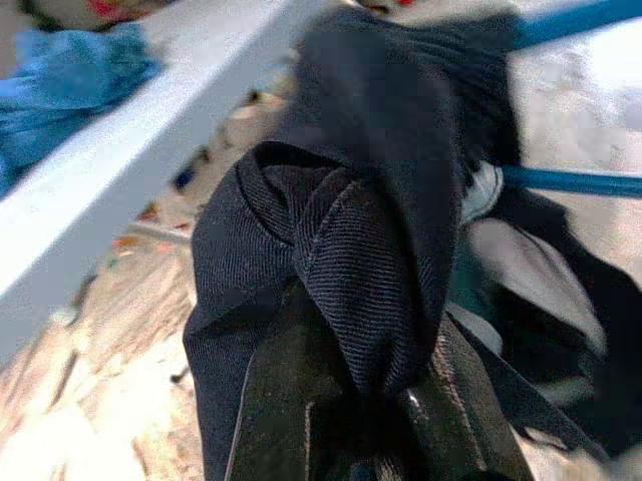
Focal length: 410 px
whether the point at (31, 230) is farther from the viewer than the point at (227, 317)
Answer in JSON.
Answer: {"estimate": true}
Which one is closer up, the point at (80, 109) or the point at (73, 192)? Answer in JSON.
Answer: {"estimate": "point at (73, 192)"}
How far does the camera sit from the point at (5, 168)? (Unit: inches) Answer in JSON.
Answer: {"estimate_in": 19.4}
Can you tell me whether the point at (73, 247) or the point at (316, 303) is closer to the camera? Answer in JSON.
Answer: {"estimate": "point at (316, 303)"}
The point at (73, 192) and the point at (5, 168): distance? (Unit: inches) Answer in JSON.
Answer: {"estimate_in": 6.8}
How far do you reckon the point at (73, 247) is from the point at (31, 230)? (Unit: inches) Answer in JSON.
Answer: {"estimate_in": 2.5}
